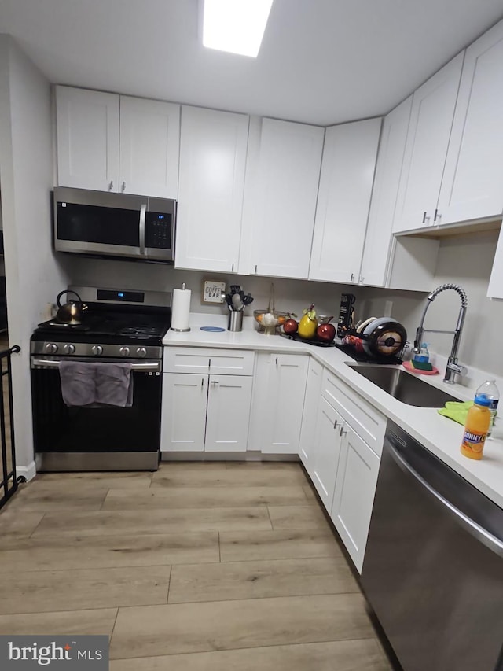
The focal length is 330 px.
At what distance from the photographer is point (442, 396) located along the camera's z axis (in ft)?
5.57

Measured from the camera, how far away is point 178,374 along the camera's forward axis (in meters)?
2.26

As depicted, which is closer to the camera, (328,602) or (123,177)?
(328,602)

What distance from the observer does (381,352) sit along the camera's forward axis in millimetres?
2029

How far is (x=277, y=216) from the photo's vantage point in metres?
2.45

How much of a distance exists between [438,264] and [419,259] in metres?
0.12

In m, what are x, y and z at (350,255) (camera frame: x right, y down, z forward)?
(0.73, -0.59, 2.42)

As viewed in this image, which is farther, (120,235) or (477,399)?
(120,235)

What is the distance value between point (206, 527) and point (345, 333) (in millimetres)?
1690

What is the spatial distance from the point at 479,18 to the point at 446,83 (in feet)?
0.93

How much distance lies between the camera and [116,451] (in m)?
2.24

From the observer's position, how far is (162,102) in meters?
2.23

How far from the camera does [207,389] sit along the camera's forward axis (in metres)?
2.32

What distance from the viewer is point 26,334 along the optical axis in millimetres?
1965

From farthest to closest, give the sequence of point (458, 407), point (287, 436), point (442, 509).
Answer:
point (287, 436), point (458, 407), point (442, 509)

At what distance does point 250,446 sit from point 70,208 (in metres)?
2.08

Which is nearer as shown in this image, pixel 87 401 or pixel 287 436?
pixel 87 401

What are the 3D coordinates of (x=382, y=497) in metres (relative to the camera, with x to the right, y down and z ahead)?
(0.53, 0.66, 1.34)

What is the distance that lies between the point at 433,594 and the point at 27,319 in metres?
2.32

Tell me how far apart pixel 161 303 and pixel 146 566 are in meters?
1.77

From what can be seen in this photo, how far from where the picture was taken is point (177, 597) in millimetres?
1444

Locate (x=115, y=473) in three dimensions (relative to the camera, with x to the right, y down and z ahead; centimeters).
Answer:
(-93, 95, 226)

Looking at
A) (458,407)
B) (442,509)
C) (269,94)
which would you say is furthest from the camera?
(269,94)
